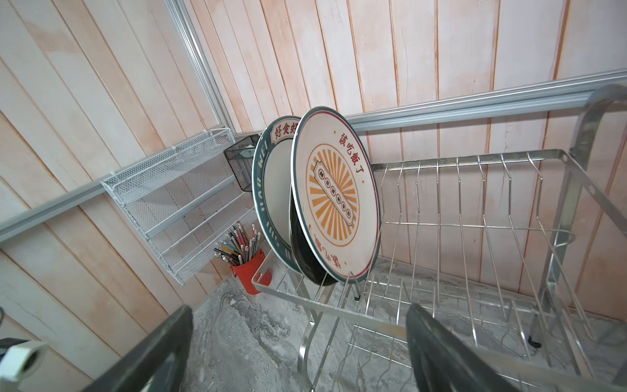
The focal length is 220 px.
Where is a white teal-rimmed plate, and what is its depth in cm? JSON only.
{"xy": [334, 188], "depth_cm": 27.8}
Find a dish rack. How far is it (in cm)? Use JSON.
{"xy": [536, 336], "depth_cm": 38.4}
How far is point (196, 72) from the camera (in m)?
0.705
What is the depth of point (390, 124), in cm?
42.6
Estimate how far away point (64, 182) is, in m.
0.516
